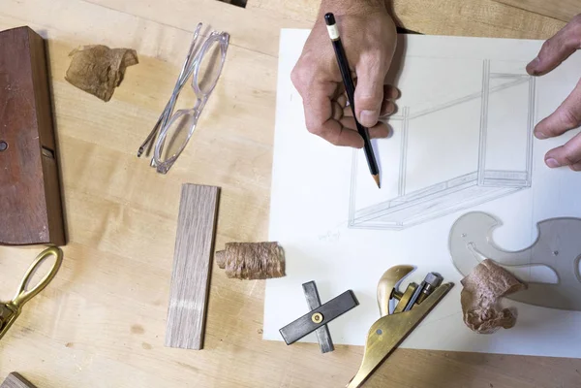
Give your best guess for how wide the metal cross-shaped tool at x=319, y=317 is. Use a full sentence.
Answer:
To fit around the metal cross-shaped tool at x=319, y=317, the fingers should spread 0.077 m.
Measure the black pencil at x=351, y=94 for me, longest side. Use a full sentence.
Answer:
Physically, the black pencil at x=351, y=94 is about 0.155 m in length.
Measure longest side of the eyeglasses. Tell me briefly.
Answer:
Lengthwise, the eyeglasses comes in at around 0.143 m.
Estimate the real-world distance between the metal cross-shaped tool at x=319, y=317 and the black pencil at x=351, y=94. Use a full sentence.
Answer:
Measured point to point, the metal cross-shaped tool at x=319, y=317 and the black pencil at x=351, y=94 are 0.206 m apart.
